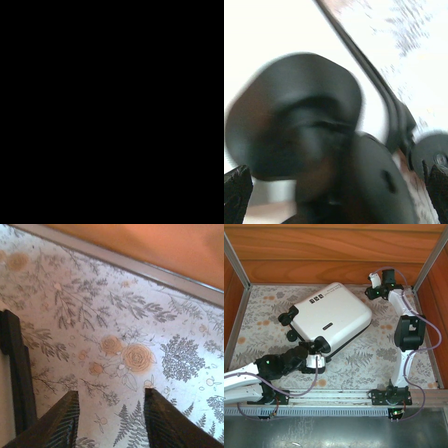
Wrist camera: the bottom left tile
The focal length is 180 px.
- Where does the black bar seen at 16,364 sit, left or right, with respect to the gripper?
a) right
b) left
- b
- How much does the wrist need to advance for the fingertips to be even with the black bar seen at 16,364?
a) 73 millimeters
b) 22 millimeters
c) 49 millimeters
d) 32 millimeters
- a
